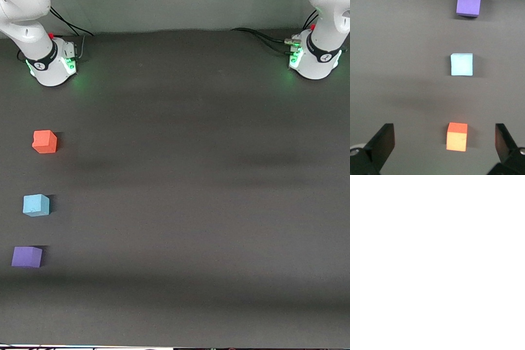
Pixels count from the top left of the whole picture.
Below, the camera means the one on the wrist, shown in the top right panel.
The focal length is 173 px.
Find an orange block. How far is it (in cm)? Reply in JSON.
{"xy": [457, 136], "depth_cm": 53.7}
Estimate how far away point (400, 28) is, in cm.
55.2
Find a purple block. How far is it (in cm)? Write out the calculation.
Location: (469, 3)
Opposite edges: (457, 2), (480, 4)
Size in the image = √((480 − 457)² + (4 − 2)²) = 23 px
True size ≈ 6.1 cm
Distance from the camera = focal length × true size ÷ size in the image = 173 × 6.1 ÷ 23 = 45.9 cm
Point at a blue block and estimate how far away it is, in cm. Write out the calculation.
Location: (461, 63)
Opposite edges: (461, 53), (461, 76)
Size in the image = 76 − 53 = 23 px
True size ≈ 6.4 cm
Distance from the camera = focal length × true size ÷ size in the image = 173 × 6.4 ÷ 23 = 48.1 cm
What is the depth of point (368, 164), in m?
0.095
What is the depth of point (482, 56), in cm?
54.2
